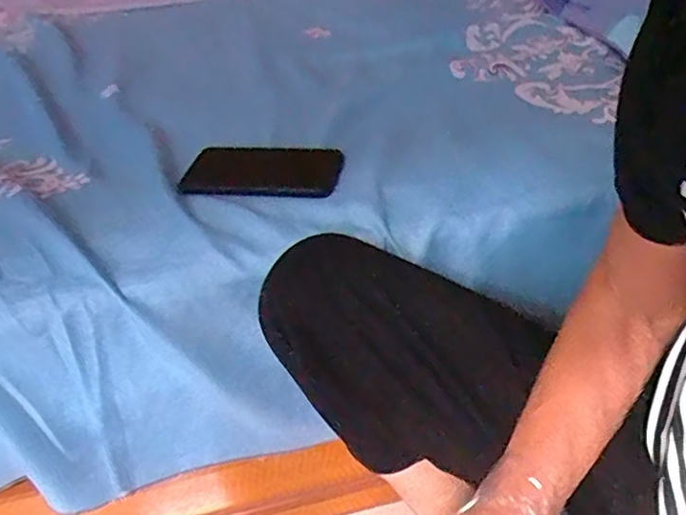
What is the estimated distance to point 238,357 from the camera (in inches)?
21.35

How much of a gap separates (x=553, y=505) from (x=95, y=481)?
1.331 feet

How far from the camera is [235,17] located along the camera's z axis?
1.029m

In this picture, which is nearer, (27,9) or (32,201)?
(32,201)

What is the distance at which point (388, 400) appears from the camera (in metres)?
0.499

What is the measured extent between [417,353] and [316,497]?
28.4cm

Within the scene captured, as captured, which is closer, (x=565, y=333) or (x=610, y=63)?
(x=565, y=333)

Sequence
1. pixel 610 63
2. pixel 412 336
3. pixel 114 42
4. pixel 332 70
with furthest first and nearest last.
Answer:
pixel 114 42 > pixel 332 70 > pixel 610 63 > pixel 412 336

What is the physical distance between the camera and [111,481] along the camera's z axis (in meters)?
0.561

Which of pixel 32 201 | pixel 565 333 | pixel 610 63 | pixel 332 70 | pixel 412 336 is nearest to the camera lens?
pixel 565 333

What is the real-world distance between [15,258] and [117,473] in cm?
21.2

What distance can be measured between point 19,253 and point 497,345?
0.420 meters

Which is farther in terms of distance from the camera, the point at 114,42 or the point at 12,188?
the point at 114,42

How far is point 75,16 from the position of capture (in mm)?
1032

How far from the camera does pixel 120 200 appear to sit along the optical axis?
590 millimetres

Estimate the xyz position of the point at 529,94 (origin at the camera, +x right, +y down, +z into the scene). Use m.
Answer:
(0.216, -0.189, 0.682)

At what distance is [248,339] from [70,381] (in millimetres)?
153

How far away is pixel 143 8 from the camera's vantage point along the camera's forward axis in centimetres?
104.9

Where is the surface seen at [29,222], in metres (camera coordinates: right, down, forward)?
(-0.281, -0.031, 0.556)

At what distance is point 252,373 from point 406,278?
0.546ft

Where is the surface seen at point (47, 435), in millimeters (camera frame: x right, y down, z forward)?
(-255, 153, 534)

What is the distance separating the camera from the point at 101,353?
1.726 ft

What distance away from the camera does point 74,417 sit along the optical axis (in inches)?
21.24
